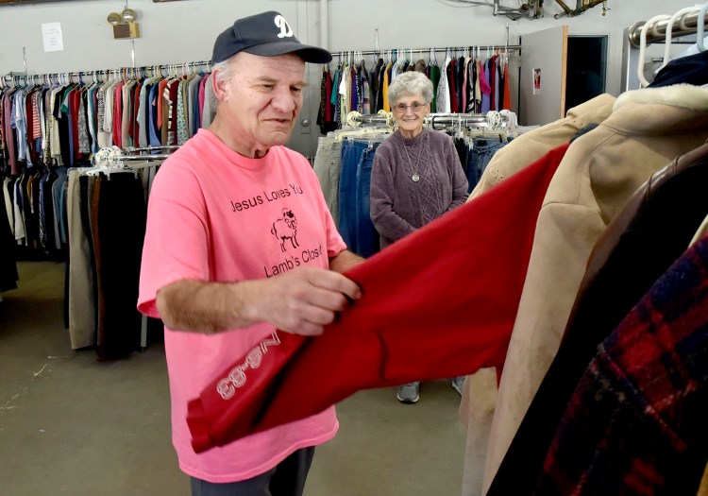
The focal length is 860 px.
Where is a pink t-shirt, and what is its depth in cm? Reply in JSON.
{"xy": [231, 246], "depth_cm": 186.2}
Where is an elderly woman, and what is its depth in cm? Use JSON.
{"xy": [413, 177], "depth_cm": 349.3}
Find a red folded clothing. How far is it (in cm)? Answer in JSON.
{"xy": [394, 317], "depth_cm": 141.5}
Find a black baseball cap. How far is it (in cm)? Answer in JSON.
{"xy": [264, 40], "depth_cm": 187.6}
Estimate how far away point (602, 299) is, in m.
1.20
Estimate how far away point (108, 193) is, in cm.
388.7
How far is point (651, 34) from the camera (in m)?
1.79
